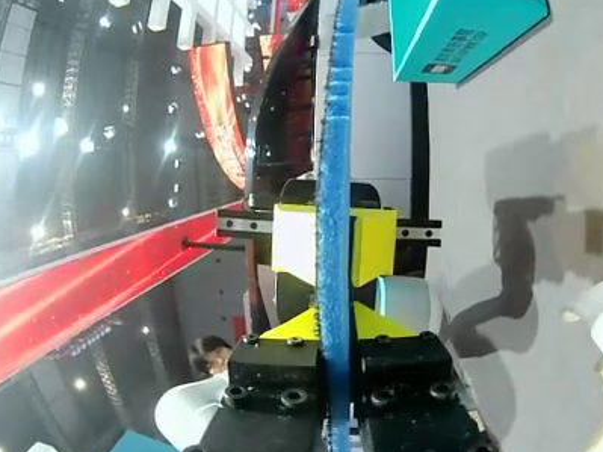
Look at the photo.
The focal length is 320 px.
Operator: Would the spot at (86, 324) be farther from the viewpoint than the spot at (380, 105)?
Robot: yes
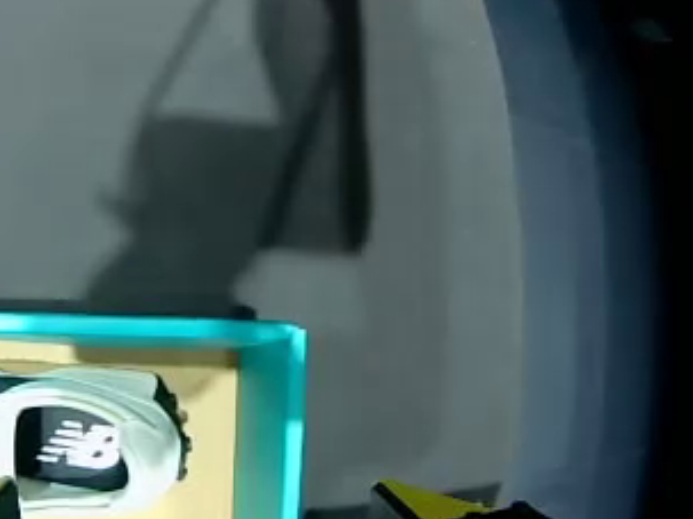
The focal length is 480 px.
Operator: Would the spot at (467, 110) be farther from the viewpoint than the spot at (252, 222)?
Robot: yes
